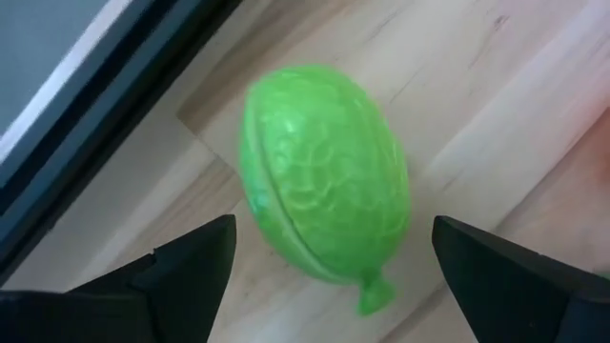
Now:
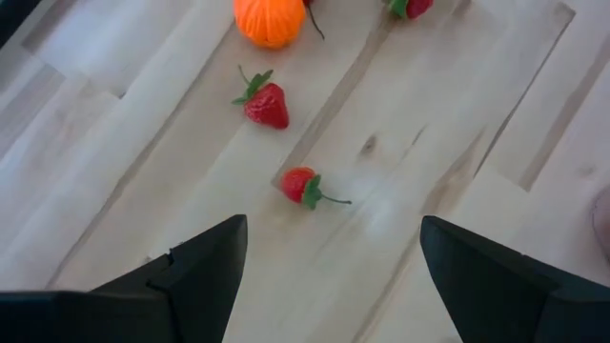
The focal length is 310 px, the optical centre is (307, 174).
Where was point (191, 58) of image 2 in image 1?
[497, 187]
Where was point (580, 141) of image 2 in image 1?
out of view
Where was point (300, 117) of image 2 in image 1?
out of view
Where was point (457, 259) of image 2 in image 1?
on the gripper
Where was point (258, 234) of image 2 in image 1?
out of view
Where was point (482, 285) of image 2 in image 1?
on the gripper
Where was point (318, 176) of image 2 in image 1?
out of view
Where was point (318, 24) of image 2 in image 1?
out of view
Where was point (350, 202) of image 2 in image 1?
out of view
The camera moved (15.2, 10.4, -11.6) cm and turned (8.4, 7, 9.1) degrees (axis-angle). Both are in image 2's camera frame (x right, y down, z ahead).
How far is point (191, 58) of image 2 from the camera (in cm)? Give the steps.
Match in image 1: (497, 187)
Lens distortion: small
Corrected for the turn = (497, 187) rotated by (-8.4, -7, -9.1) degrees = (453, 205)
Parallax in x = 453 − 191 = 262 px
Pixels from centre = 453 − 307 = 146 px
Depth = (focal length × move right − pixels from centre × move ahead) ÷ parallax = (310 × 15.2 − 146 × (-11.6)) ÷ 262 = (4712 − (-1693.6)) ÷ 262 = 6405.6 ÷ 262 = 24.4 cm
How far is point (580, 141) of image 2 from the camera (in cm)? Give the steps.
Match in image 1: out of view, so can't triangulate
Estimated depth ≈ 25.2 cm
